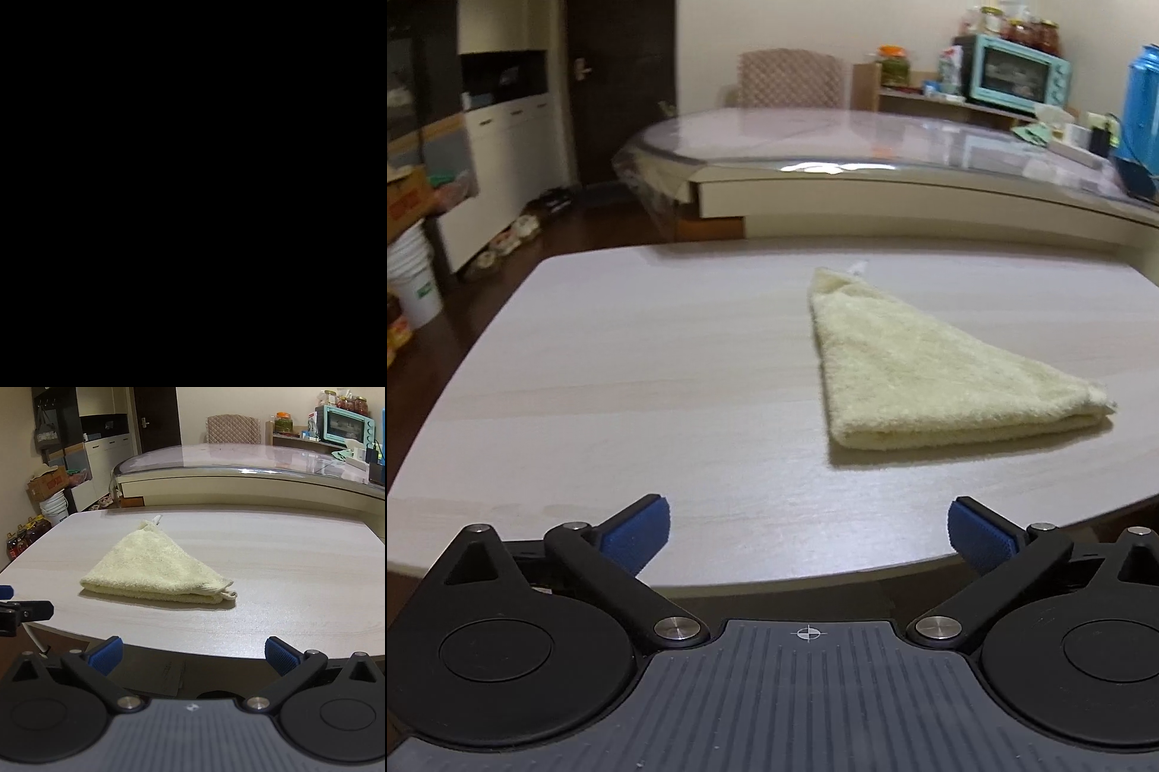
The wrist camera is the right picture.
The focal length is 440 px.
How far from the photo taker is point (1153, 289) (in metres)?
0.429

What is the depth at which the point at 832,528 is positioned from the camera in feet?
0.644

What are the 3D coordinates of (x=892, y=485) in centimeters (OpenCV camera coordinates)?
(6.0, 5.0, 21.5)

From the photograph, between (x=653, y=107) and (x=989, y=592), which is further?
(x=653, y=107)

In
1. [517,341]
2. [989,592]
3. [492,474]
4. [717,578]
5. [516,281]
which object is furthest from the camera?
[516,281]

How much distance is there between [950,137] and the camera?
684mm

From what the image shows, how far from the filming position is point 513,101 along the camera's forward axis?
2005 millimetres

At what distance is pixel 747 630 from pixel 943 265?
44.6cm

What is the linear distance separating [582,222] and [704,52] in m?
1.466

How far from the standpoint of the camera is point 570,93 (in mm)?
2553

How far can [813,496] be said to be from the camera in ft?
0.692

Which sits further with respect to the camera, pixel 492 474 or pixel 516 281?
pixel 516 281

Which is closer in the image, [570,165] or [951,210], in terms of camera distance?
[951,210]

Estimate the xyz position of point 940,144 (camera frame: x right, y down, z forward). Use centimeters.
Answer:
(25.0, -37.6, 57.7)

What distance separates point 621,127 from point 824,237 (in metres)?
3.080

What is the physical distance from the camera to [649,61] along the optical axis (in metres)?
2.438

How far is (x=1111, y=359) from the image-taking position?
301 millimetres

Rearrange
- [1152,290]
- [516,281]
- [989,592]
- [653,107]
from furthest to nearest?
[653,107] > [516,281] > [1152,290] > [989,592]

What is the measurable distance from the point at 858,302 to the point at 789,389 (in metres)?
0.100

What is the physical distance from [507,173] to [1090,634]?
2.971 meters

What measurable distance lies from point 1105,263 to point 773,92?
1.458m

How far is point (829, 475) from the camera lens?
22.0 centimetres

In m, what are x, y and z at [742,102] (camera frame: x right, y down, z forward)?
(-0.138, -1.096, 1.467)
